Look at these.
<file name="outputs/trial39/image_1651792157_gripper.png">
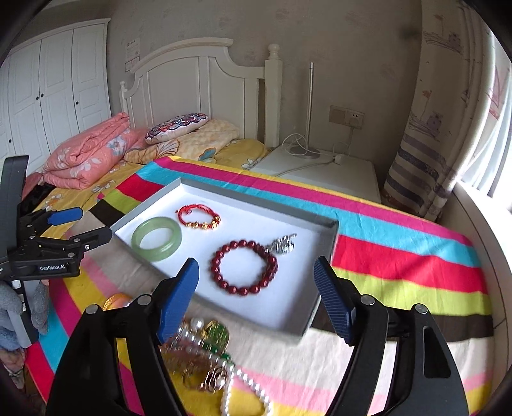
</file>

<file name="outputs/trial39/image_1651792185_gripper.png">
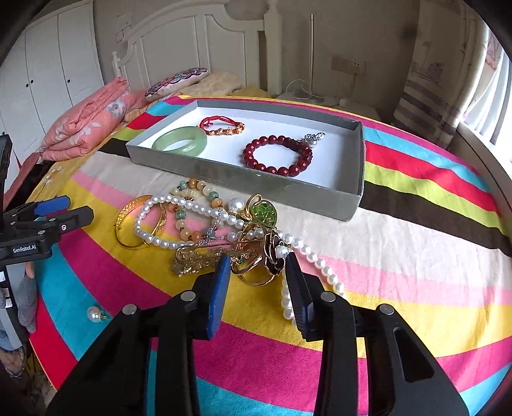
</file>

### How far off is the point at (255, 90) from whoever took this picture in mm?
908

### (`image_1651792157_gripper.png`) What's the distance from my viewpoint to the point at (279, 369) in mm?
136

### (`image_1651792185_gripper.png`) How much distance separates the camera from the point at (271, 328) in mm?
108

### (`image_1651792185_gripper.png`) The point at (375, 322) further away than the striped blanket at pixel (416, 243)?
No.

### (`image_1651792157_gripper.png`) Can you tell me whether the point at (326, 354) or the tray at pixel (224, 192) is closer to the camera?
point at (326, 354)

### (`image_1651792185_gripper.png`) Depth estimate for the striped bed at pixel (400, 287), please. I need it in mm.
114

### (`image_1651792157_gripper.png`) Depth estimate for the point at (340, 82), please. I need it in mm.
741

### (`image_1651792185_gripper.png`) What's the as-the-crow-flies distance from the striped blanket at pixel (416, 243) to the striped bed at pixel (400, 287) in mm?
53

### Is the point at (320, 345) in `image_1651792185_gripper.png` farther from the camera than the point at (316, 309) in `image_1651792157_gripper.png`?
No.

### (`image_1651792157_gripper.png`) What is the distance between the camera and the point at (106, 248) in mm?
242

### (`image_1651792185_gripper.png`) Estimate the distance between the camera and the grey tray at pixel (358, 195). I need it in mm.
142

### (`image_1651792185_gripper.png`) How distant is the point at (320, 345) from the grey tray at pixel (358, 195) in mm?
113

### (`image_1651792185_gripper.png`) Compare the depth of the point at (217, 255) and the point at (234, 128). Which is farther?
point at (234, 128)

